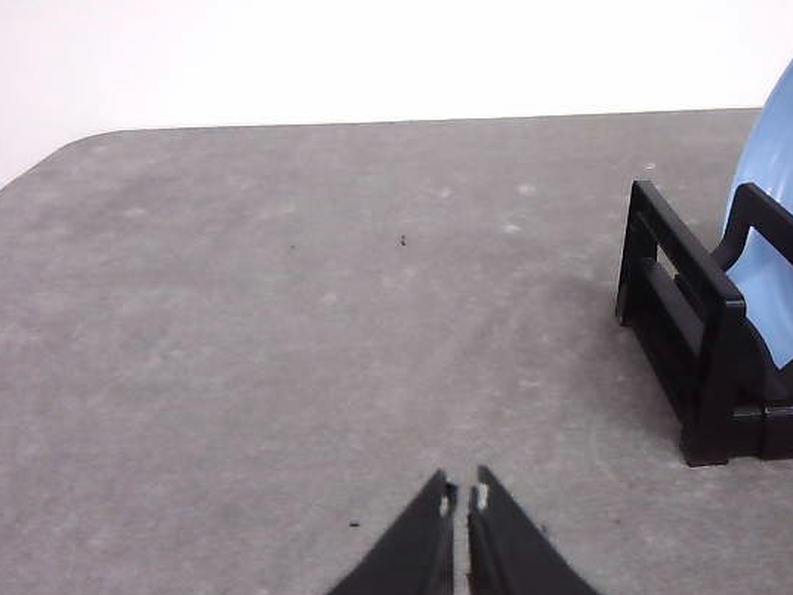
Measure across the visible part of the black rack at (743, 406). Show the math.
True size ≈ 13.1 cm
Edge pixels: (751, 183), (773, 458)
Size in pixels = sqrt((773 - 751)^2 + (458 - 183)^2) = 276 px
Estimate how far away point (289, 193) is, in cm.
54.2
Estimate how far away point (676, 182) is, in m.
0.535
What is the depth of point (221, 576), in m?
0.241
